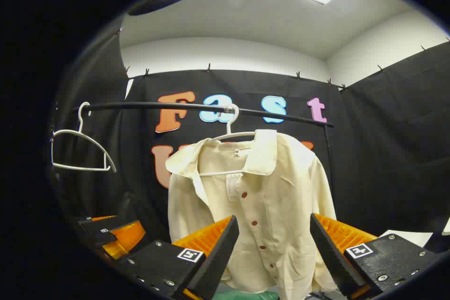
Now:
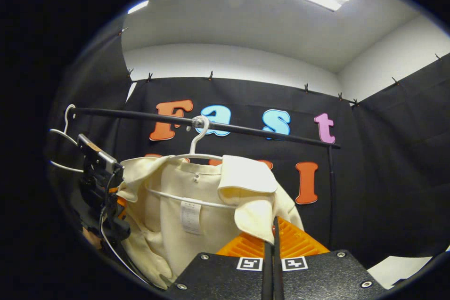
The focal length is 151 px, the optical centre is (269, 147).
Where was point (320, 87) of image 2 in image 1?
[310, 74]
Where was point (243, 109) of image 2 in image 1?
[243, 97]
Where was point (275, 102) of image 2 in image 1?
[271, 89]
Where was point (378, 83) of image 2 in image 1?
[364, 70]
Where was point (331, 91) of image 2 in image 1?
[320, 77]
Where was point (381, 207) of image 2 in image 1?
[373, 181]
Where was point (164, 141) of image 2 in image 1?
[170, 133]
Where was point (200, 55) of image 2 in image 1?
[191, 48]
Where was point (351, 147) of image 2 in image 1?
[341, 127]
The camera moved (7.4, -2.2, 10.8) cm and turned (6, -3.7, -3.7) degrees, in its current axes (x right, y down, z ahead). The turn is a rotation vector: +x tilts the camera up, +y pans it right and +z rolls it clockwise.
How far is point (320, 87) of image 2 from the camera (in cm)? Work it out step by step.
Match in image 1: (310, 74)
Lens distortion: too large to triangulate
Depth: about 193.1 cm
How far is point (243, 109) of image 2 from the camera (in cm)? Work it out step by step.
Match in image 1: (243, 97)
Lens distortion: too large to triangulate
Depth: about 97.7 cm
